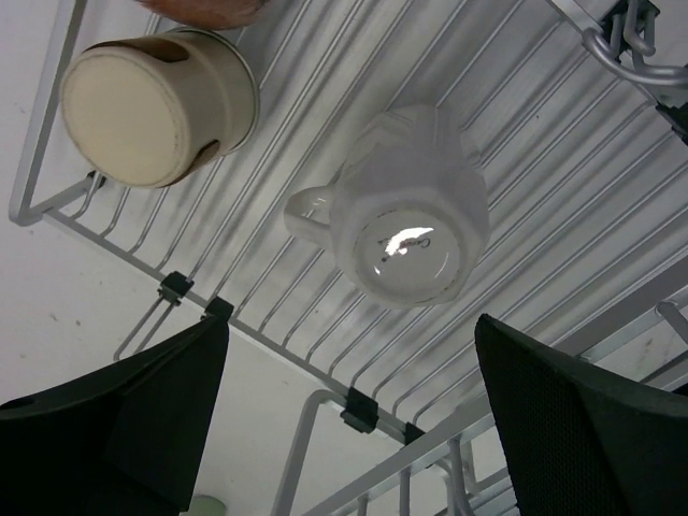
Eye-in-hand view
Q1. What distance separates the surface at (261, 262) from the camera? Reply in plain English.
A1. It's 38.2 cm away.

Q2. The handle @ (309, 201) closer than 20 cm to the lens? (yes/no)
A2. no

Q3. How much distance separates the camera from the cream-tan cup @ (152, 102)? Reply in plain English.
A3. Around 18.8 cm.

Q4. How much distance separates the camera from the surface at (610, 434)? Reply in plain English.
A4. Roughly 7.2 cm.

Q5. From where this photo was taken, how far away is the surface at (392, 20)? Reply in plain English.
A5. That's 27.4 cm.

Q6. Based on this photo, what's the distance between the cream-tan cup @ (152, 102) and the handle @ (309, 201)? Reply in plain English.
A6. Somewhere around 10.5 cm.

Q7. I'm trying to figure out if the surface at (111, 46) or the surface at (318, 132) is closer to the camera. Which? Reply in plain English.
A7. I'd say the surface at (111, 46).

